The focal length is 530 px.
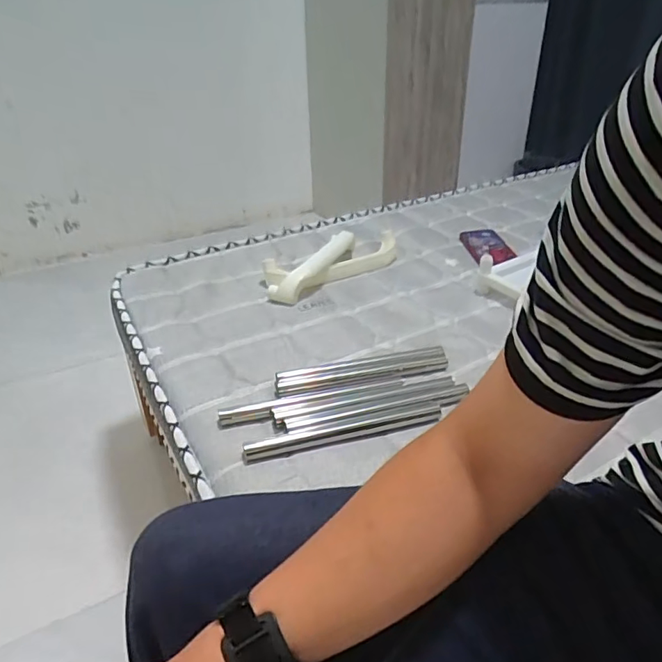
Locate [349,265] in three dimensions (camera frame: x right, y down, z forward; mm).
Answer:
(36, -126, 1034)

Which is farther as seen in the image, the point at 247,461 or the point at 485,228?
the point at 485,228

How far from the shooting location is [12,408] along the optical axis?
54.25 inches

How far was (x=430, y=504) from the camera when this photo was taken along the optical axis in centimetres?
34.3

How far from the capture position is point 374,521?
1.133 feet

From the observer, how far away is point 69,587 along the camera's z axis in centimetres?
97.7

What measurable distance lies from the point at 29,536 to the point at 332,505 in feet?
2.837

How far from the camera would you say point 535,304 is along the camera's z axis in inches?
11.90

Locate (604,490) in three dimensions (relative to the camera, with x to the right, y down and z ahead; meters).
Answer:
(0.215, 0.126, 0.420)

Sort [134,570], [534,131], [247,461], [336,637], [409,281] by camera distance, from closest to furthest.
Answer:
[336,637] < [134,570] < [247,461] < [409,281] < [534,131]

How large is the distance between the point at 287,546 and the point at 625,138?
0.340 meters

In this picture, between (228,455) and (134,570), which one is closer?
(134,570)

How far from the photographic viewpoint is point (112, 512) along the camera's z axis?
3.594 ft

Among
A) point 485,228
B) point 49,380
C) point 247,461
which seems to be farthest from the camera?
point 49,380

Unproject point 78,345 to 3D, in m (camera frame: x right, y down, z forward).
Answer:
(-0.728, 0.041, 1.540)

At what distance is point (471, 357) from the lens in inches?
31.16

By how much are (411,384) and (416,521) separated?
1.269 ft

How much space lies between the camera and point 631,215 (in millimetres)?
260

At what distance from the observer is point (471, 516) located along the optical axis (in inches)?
13.40

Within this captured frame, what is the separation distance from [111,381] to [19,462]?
37.5cm

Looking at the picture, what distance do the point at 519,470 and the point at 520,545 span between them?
113 mm

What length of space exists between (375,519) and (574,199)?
0.226 m

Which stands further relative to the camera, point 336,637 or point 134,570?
point 134,570
